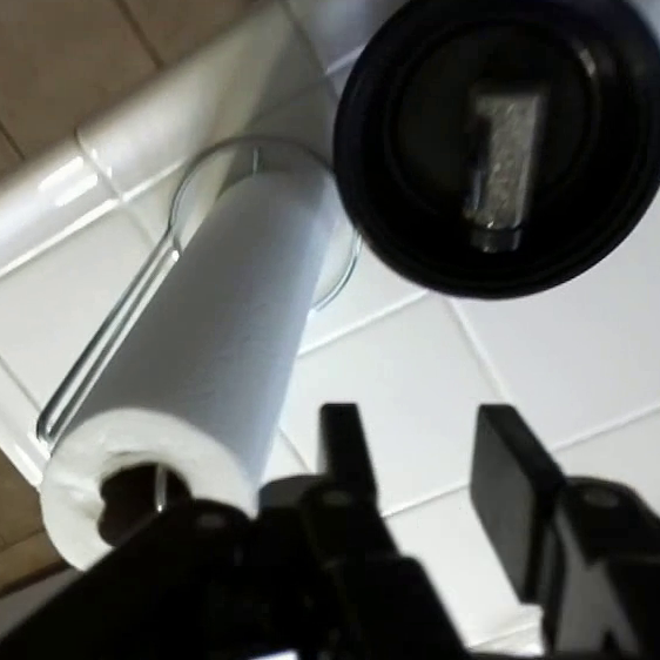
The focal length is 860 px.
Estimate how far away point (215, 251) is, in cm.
40.9
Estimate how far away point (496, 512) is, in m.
0.16
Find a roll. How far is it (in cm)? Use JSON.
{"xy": [182, 408], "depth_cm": 28.5}
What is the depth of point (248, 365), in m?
0.33
